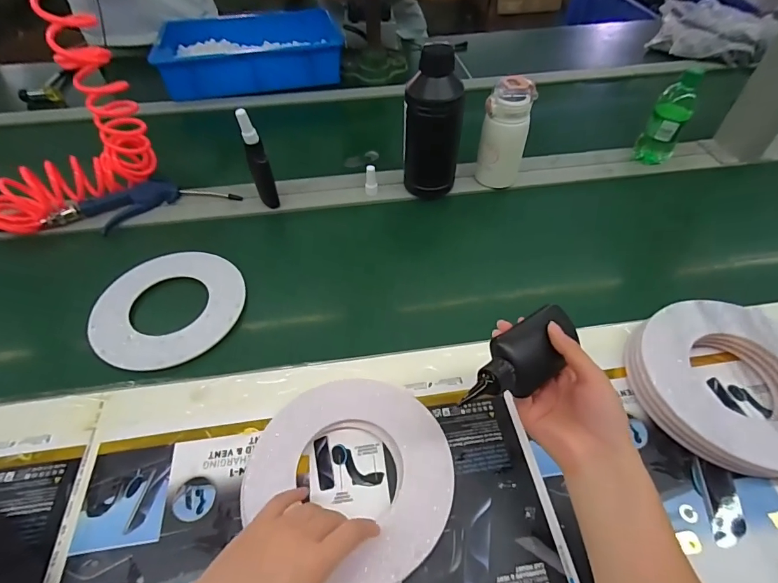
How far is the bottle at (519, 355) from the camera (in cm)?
35.7
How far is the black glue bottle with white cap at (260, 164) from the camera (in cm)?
64.6
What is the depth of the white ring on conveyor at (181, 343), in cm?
55.2
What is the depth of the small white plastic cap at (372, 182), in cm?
70.7
